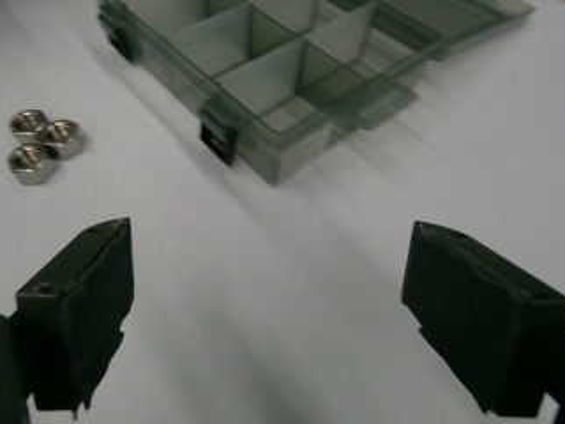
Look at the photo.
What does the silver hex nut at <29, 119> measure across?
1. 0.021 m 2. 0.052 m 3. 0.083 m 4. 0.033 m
1.
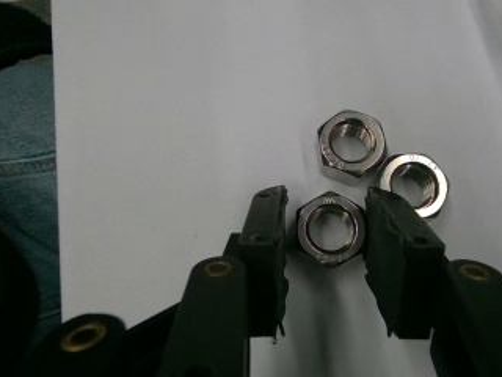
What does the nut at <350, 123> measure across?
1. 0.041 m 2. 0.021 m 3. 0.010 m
2.
